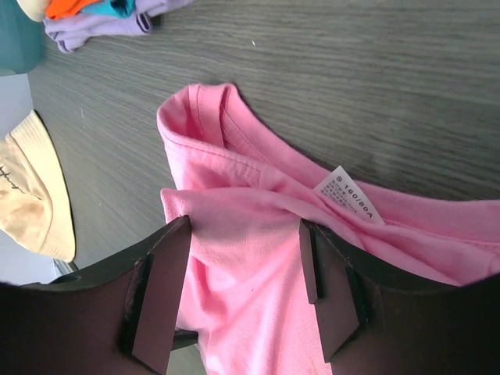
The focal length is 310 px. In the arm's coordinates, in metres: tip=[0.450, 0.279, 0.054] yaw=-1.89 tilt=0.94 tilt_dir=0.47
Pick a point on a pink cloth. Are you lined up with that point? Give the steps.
Pink cloth: pixel (245, 185)
Where the gripper would land, going straight down: (249, 222)
Offset right in the picture ≈ -0.016 m
Offset up in the picture ≈ 0.014 m
Picture right, in the arm's axes = (cos(yaw), sin(yaw)) = (cos(-1.89), sin(-1.89)) = (-0.314, -0.949)
Picture up, in the arm's axes = (-sin(yaw), cos(yaw)) = (0.949, -0.314)
Move = offset right × picture right + offset up × picture up = -0.016 × (-0.314, -0.949) + 0.014 × (0.949, -0.314) = (0.018, 0.011) m
Target = tip + move = (0.450, 0.279) + (0.018, 0.011) = (0.468, 0.290) m
Distance to move = √(0.018² + 0.011²) = 0.021 m
Lined up (within 0.02 m)? 0.021 ≥ 0.02, so no
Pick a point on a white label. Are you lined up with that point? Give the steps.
White label: pixel (337, 187)
Where the gripper would land, going straight down: (249, 222)
Offset right in the picture ≈ 0.032 m
Offset up in the picture ≈ 0.019 m
Picture right, in the arm's axes = (cos(yaw), sin(yaw)) = (cos(-1.89), sin(-1.89)) = (-0.314, -0.949)
Picture up, in the arm's axes = (-sin(yaw), cos(yaw)) = (0.949, -0.314)
Move = offset right × picture right + offset up × picture up = 0.032 × (-0.314, -0.949) + 0.019 × (0.949, -0.314) = (0.008, -0.036) m
Target = tip + move = (0.450, 0.279) + (0.008, -0.036) = (0.458, 0.243) m
Distance to move = √(0.008² + (-0.036)²) = 0.037 m
Lined up (within 0.02 m)? 0.037 ≥ 0.02, so no
